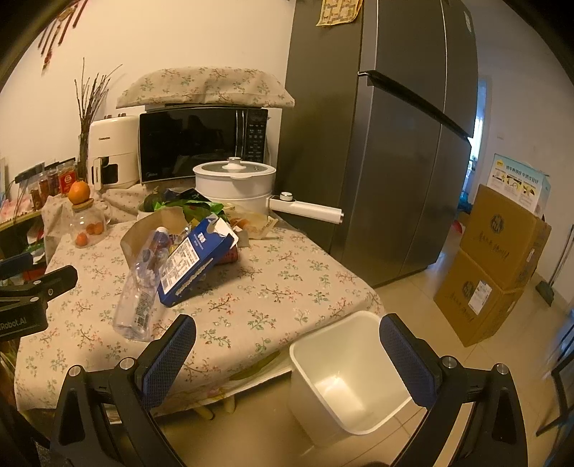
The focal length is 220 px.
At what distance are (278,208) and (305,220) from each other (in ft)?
1.009

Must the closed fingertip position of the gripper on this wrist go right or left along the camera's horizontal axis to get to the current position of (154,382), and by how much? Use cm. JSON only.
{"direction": "left", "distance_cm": 5.1}

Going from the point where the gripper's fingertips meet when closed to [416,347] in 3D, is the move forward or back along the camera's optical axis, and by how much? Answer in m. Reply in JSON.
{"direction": "back", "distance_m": 0.058}

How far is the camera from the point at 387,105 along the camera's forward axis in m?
0.491

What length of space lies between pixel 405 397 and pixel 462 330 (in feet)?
2.175

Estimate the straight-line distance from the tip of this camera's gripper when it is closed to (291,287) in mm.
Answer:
309

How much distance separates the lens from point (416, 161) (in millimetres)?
645

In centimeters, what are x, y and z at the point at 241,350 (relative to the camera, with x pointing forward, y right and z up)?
(30.0, -6.9, -14.7)

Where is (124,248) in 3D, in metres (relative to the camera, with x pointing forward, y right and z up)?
(0.317, -0.293, 0.006)

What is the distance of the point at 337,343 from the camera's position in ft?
1.507

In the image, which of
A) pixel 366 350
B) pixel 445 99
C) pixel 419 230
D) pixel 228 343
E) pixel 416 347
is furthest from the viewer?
pixel 419 230

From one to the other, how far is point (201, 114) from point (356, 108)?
47.7cm

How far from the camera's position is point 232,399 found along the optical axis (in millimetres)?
427

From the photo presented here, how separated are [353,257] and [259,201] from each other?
1.233 ft

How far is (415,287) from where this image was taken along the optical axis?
3.186 ft

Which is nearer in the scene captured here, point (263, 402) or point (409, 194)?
point (263, 402)

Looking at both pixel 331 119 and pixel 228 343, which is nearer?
pixel 228 343

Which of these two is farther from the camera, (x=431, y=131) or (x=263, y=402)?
(x=431, y=131)

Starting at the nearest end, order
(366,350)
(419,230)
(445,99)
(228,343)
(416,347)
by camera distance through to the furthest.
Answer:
(416,347) → (228,343) → (366,350) → (445,99) → (419,230)

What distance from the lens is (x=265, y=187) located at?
0.560m

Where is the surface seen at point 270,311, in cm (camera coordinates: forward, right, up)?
(37.4, -3.0, -10.5)

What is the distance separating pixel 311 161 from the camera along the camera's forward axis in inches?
30.85

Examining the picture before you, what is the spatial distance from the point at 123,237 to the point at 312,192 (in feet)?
2.167

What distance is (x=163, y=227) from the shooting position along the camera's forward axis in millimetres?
397

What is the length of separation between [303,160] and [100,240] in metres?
0.776

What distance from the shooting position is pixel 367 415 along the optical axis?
42.8 cm

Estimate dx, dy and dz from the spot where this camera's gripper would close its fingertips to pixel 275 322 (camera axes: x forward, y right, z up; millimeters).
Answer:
(222, -22, -81)
